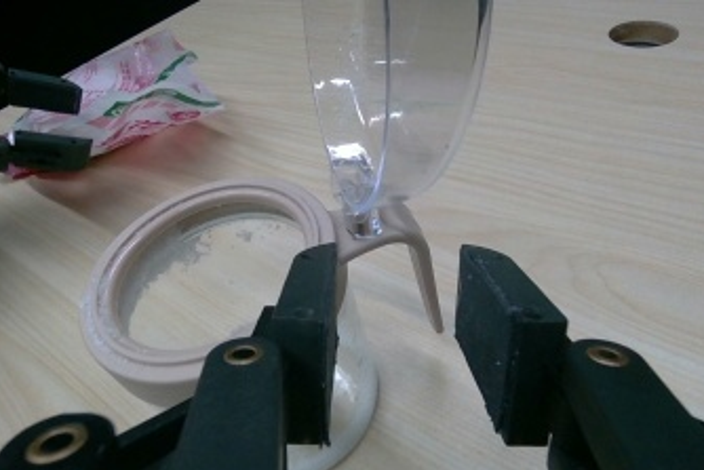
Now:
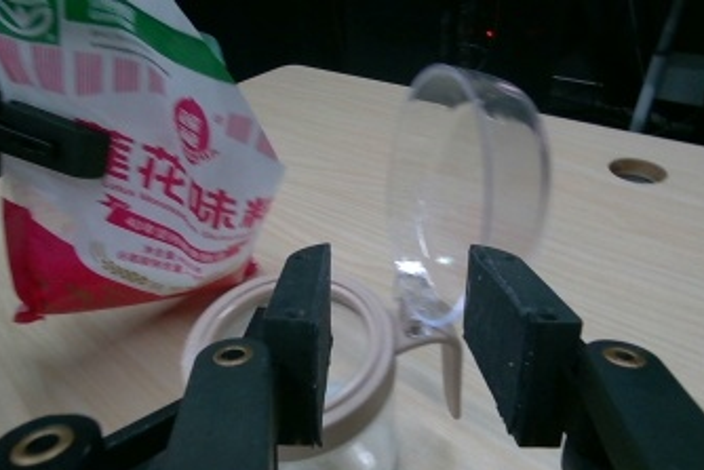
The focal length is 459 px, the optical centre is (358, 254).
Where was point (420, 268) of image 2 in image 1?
[357, 150]
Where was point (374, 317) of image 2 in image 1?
[313, 221]
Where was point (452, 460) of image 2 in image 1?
[440, 378]
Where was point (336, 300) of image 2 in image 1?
[270, 210]
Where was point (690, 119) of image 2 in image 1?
out of view
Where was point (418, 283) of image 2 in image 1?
[357, 169]
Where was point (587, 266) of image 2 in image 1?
[587, 148]
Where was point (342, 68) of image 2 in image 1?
out of view
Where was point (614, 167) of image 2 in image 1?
[616, 35]
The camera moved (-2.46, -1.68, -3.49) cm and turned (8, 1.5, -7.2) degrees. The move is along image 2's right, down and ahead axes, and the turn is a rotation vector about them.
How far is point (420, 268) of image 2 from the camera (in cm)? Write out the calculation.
Same point in image 1: (357, 150)
Lens distortion: small
Corrected for the turn = (357, 150) rotated by (-8, -1.5, 7.2) degrees = (354, 215)
Disparity in x = 354 - 420 = -66 px
Pixels from centre = 354 - 358 = -4 px
Depth = (focal length * move right - pixels from centre * move ahead) / disparity = (459 * (-2.46) - (-4) * (-3.49)) / (-66) = (-1129.14 - 13.96) / (-66) = -1143.1 / (-66) = 17.3 cm
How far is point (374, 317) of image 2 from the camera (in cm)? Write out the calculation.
Same point in image 1: (313, 221)
Lens distortion: small
Corrected for the turn = (313, 221) rotated by (-8, -1.5, 7.2) degrees = (301, 279)
Disparity in x = 301 - 374 = -73 px
Pixels from centre = 301 - 358 = -57 px
Depth = (focal length * move right - pixels from centre * move ahead) / disparity = (459 * (-2.46) - (-57) * (-3.49)) / (-73) = (-1129.14 - 198.93) / (-73) = -1328.07 / (-73) = 18.2 cm
